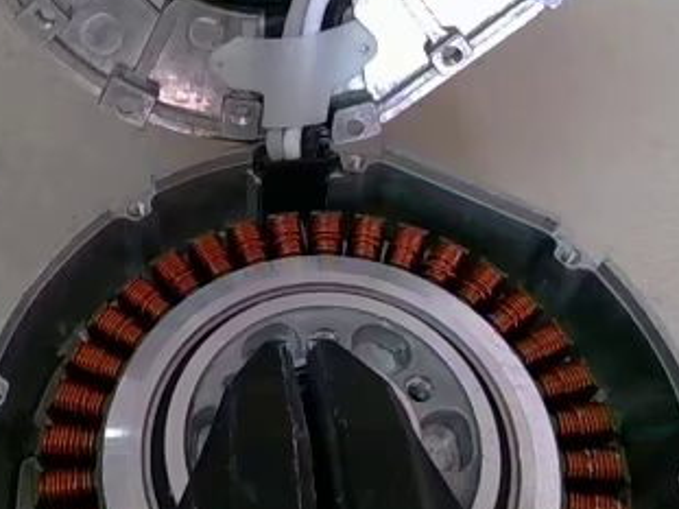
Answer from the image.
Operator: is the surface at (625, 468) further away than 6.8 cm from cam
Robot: Yes.
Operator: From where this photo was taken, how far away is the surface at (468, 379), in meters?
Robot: 0.123
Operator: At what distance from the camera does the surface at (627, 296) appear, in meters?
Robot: 0.126
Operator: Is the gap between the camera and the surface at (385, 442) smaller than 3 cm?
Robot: No.
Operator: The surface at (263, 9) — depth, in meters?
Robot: 0.127
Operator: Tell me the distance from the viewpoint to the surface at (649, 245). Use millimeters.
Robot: 163
